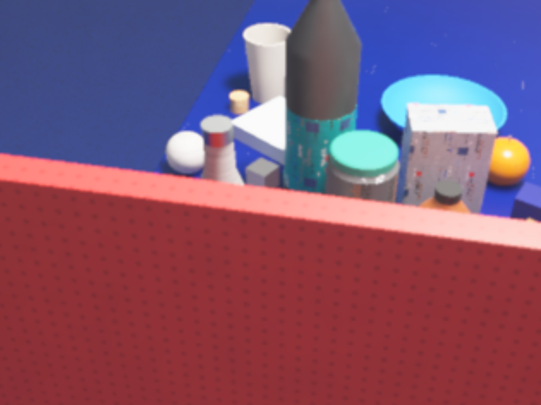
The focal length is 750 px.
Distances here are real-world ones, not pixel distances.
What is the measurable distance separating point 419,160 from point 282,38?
41.2 cm

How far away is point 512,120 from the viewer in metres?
1.167

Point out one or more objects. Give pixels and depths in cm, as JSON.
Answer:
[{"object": "cup", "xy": [267, 60], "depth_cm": 114.5}, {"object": "box", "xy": [445, 153], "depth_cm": 85.8}, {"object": "block", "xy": [533, 203], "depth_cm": 92.7}, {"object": "bottle", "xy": [318, 84], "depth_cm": 84.2}]

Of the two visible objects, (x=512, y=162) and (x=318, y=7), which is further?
(x=512, y=162)

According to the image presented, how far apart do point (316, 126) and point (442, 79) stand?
40.6 cm

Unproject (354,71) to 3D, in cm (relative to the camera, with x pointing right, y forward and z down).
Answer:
(9.6, 85.0, -15.0)

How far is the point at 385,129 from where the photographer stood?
1145 mm

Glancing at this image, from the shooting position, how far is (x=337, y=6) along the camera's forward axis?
2.683 feet

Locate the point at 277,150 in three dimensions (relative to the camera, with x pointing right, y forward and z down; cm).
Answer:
(1.0, 106.4, -7.4)

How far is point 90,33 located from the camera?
2.816 meters

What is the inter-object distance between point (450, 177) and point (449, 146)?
0.045 metres

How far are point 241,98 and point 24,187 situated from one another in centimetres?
79.6

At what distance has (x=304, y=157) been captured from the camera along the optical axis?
90.7cm

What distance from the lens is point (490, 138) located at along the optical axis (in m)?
0.842

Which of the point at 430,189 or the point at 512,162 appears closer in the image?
the point at 430,189

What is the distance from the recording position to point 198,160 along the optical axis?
1023 mm

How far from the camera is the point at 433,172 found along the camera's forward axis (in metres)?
0.875

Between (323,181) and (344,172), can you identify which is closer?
(344,172)
